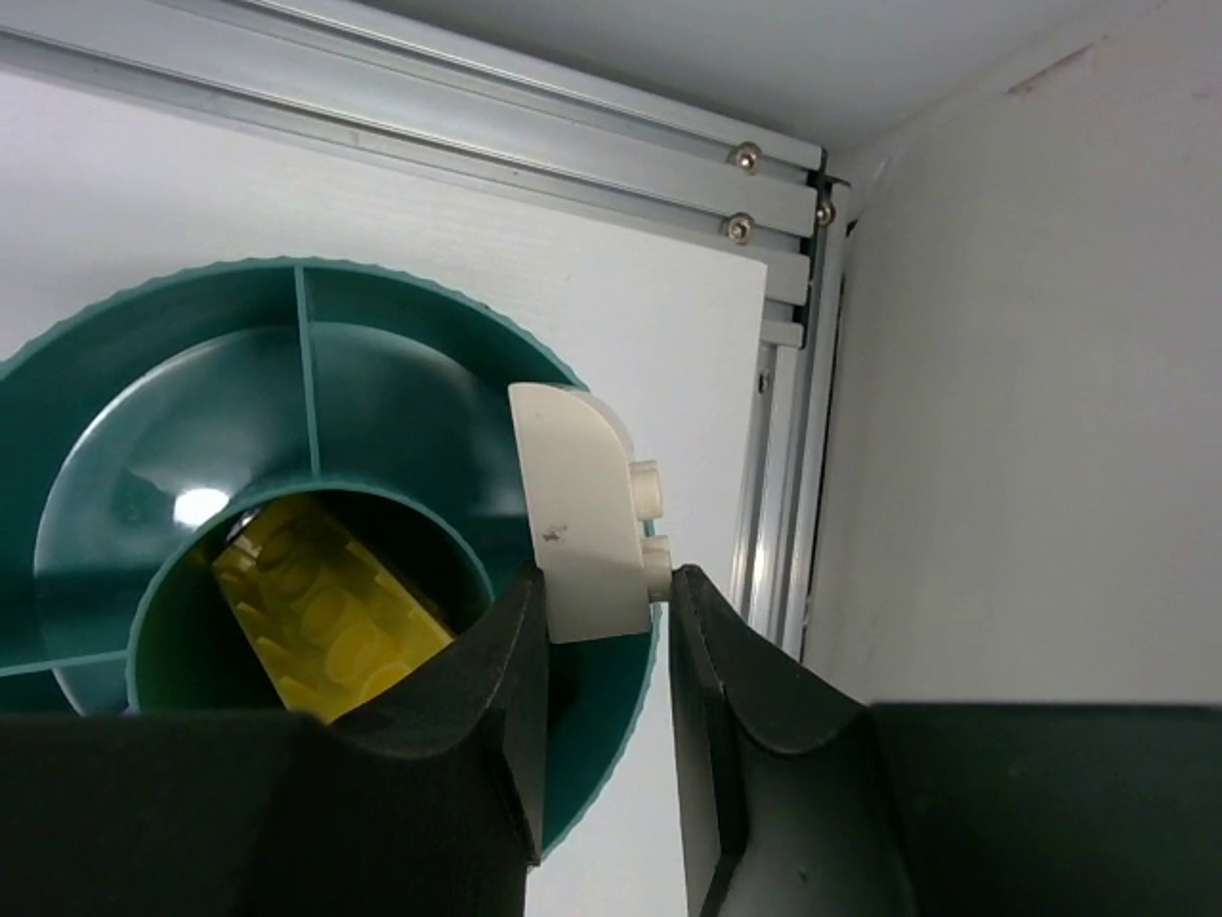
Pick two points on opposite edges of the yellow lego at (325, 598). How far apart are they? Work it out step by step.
Physical size ≈ 3.1 cm
Edge pixels: (254, 649), (377, 562)
Apparent size = √((377 − 254)² + (649 − 562)²) = 151 px
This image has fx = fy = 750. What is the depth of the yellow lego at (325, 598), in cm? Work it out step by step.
Depth = focal length × physical size / apparent size = 750 × 3.1 / 151 = 15.4 cm
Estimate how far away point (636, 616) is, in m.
0.14
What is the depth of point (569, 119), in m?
0.28
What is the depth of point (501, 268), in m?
0.26
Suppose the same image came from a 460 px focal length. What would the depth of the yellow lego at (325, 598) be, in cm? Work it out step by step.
Depth = focal length × physical size / apparent size = 460 × 3.1 / 151 = 9.4 cm
